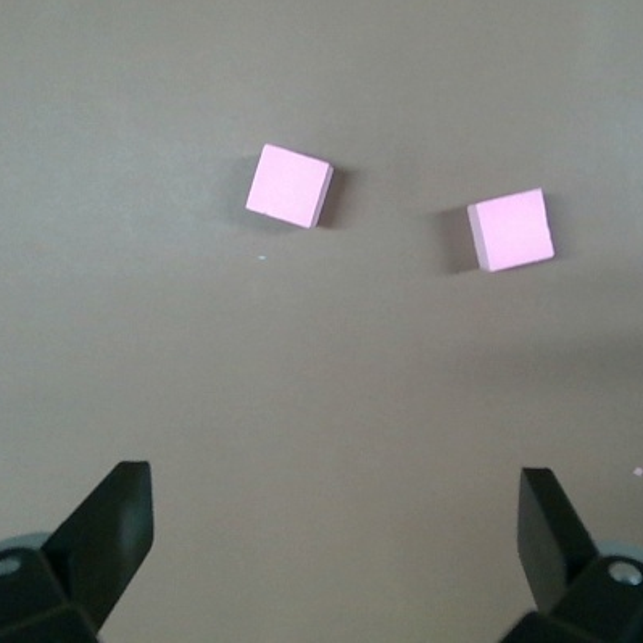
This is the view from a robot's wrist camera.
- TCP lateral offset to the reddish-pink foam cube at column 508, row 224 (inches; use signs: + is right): 5
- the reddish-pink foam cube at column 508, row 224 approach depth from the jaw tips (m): 0.40
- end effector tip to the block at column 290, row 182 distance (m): 0.42
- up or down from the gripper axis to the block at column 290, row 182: up
